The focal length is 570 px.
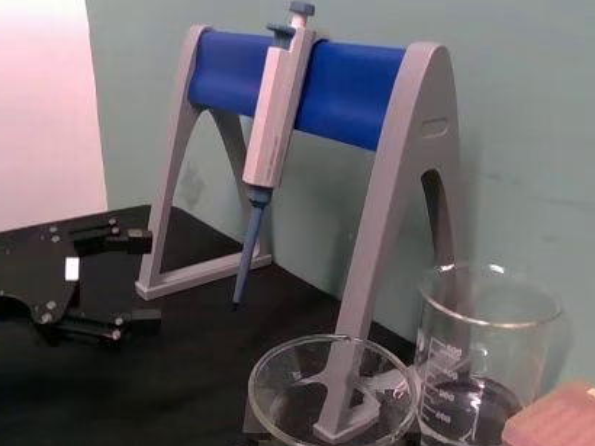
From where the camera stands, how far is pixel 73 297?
1.191ft

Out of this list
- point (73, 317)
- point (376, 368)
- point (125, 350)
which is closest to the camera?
point (376, 368)

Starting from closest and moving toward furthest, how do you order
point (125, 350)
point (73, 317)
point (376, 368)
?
1. point (376, 368)
2. point (73, 317)
3. point (125, 350)

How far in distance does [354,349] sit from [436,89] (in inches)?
9.38

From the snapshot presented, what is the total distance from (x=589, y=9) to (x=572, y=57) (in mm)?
30

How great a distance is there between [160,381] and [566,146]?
1.167 feet

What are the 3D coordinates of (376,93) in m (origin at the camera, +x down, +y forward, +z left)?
(-0.087, 0.385, -0.053)

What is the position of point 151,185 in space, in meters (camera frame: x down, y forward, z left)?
(-0.062, 0.945, 0.240)

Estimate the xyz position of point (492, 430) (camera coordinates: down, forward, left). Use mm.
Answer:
(138, 374, -129)

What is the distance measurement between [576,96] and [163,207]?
1.280ft

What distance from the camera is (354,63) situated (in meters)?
0.401

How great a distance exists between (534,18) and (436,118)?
10.3 cm

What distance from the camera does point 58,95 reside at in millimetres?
1021

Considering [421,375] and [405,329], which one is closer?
[421,375]

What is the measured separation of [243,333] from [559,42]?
0.358 metres

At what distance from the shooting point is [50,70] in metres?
1.001

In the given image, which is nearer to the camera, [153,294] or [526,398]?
[526,398]

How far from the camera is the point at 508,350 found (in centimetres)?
35.3

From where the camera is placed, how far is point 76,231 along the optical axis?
409 millimetres

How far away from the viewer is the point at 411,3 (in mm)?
464

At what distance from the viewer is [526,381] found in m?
0.368

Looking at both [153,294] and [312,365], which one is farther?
[153,294]

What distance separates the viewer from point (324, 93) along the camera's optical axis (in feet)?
1.382
